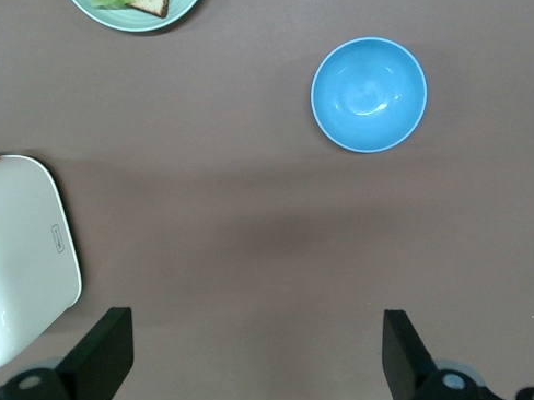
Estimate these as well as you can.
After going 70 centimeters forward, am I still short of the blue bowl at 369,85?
nope
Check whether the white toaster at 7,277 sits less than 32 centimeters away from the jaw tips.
nope
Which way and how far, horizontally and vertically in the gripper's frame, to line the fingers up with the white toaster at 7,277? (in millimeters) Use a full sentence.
The gripper should go 294 millimeters to the left and 92 millimeters down.
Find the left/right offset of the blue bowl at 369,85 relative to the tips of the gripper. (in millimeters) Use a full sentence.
Seen from the wrist camera, the blue bowl at 369,85 is offset from the fingertips by 113 millimeters to the right.
